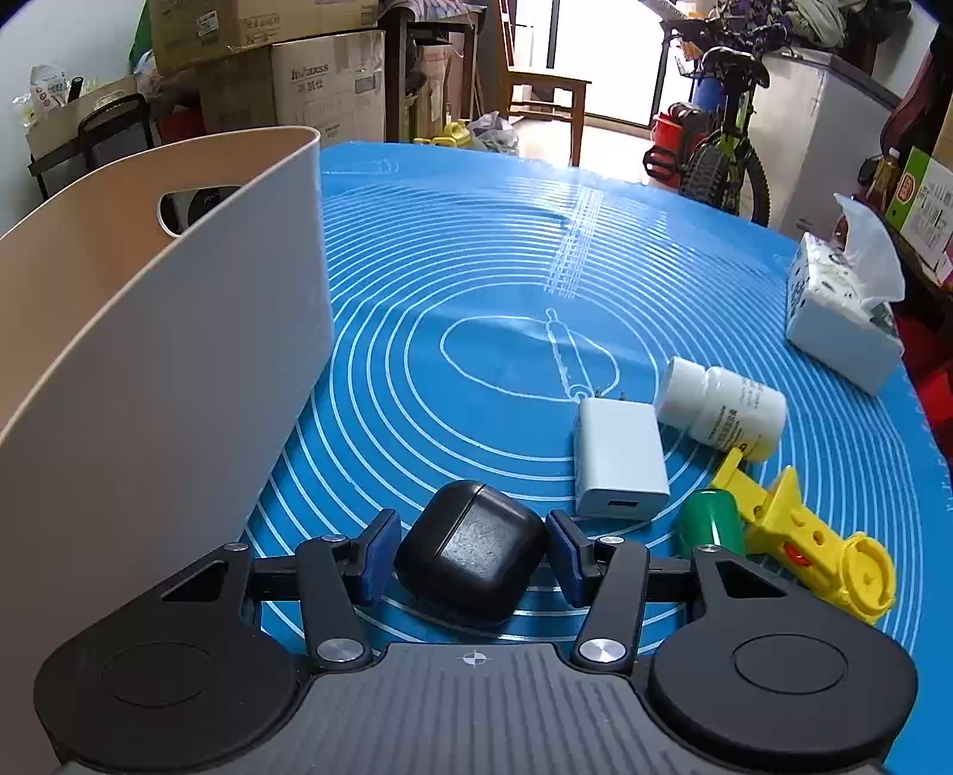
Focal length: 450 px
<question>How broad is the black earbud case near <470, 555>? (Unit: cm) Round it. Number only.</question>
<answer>4</answer>
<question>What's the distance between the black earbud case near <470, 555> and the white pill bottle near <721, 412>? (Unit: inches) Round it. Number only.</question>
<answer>5</answer>
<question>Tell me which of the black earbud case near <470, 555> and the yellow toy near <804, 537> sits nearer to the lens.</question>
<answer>black earbud case</answer>
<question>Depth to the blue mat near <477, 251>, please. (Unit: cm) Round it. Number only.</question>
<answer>29</answer>
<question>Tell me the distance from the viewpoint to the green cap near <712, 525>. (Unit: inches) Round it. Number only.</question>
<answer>6</answer>
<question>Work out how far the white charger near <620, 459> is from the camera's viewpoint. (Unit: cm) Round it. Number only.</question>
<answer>16</answer>
